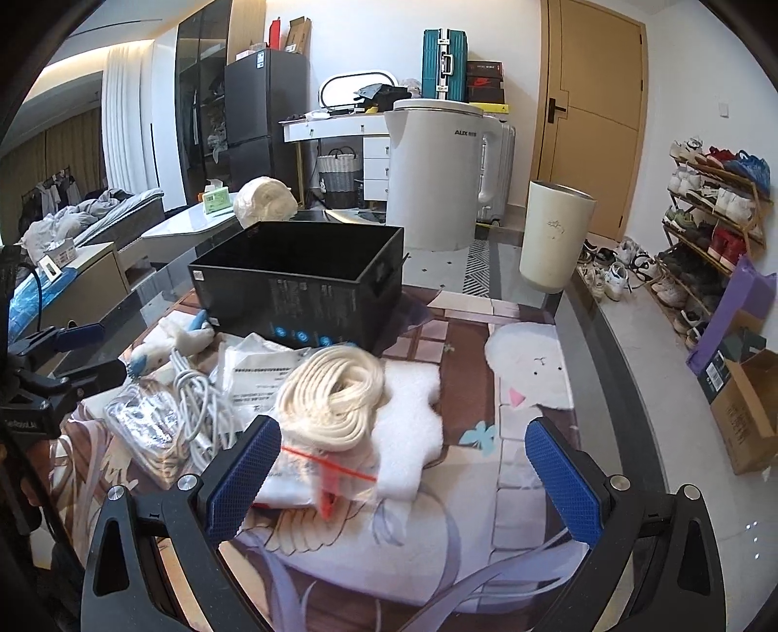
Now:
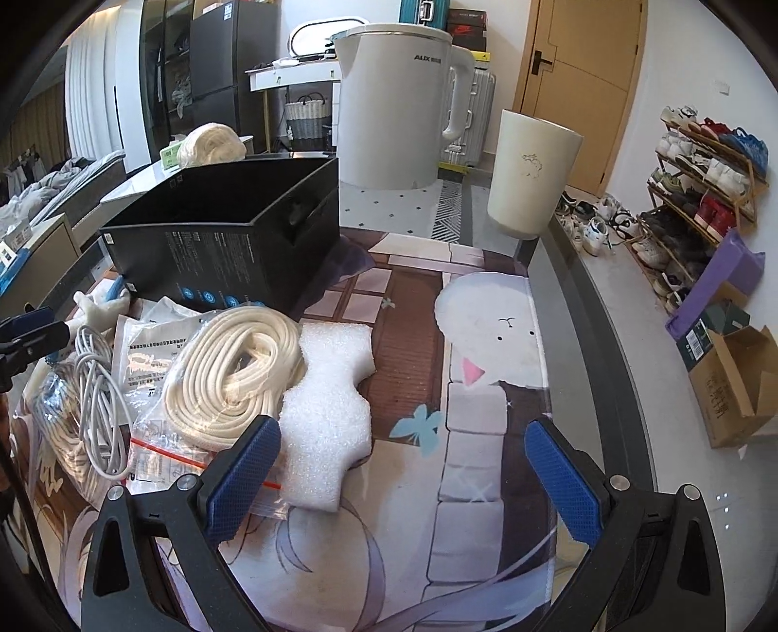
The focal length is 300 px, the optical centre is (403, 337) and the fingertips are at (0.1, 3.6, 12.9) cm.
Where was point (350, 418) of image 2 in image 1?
[427, 429]
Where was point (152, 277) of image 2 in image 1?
[240, 315]
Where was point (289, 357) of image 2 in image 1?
[378, 384]
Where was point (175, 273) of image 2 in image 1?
[268, 314]
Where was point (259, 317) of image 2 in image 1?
[352, 354]
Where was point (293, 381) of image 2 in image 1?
[380, 401]
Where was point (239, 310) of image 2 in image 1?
[336, 348]
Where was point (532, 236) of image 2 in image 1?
[557, 289]
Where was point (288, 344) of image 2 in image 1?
[377, 375]
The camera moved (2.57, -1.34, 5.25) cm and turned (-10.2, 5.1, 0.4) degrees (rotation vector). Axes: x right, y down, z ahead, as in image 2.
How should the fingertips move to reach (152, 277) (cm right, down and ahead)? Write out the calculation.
Match in image 1: (240, 315)
Lens distortion: too large to triangulate
Estimated depth ≈ 15.6 cm
Right of the camera ≈ -18.1 cm
Down from the camera ≈ -4.3 cm
Offset = (right, down, depth) − fingertips = (-18.1, -4.3, 15.6) − (0.1, 3.6, 12.9) = (-18.2, -7.9, 2.7) cm
Would closing now pinch that exact spot? no
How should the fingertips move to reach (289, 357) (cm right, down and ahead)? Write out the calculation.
Match in image 1: (378, 384)
Lens distortion: too large to triangulate
Estimated depth ≈ 13.7 cm
Right of the camera ≈ -5.5 cm
Down from the camera ≈ 1.0 cm
Offset = (right, down, depth) − fingertips = (-5.5, 1.0, 13.7) − (0.1, 3.6, 12.9) = (-5.6, -2.6, 0.8) cm
Would closing now pinch that exact spot? no
